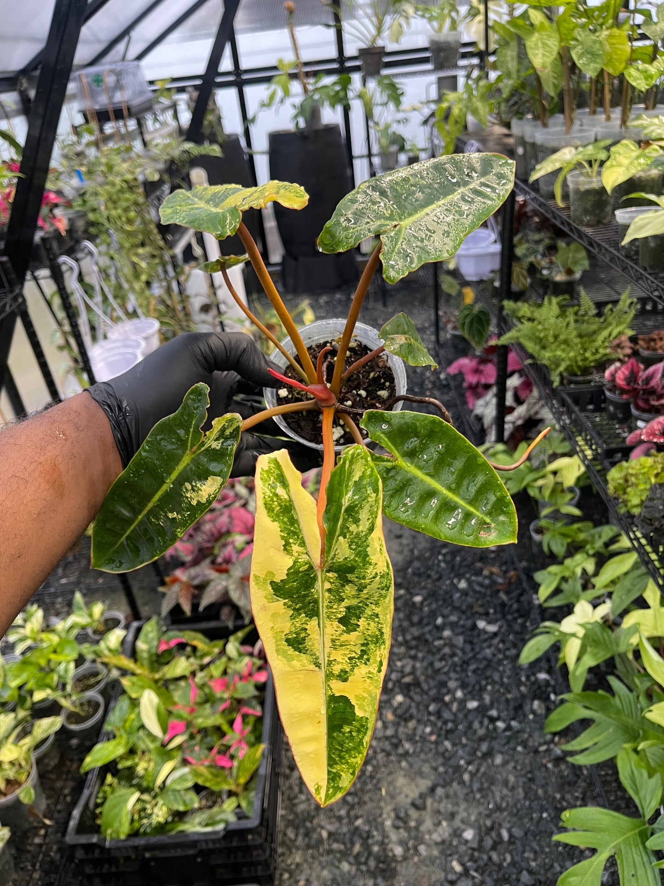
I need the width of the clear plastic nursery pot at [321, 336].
9.6 centimeters
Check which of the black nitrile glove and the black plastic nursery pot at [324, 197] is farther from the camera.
the black plastic nursery pot
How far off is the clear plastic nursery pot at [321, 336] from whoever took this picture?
60.2 centimeters
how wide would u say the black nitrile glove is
11.4 centimeters
